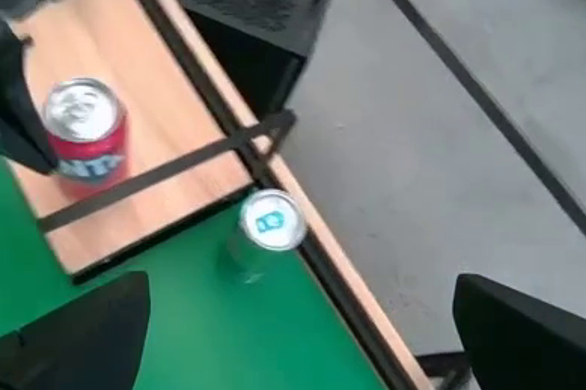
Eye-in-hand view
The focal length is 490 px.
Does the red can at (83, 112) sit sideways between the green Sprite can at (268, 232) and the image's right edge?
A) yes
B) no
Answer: B
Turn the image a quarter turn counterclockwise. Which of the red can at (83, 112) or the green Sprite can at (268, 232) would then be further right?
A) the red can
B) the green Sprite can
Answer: B
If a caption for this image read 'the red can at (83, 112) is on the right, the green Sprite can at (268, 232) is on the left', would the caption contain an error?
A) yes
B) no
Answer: A
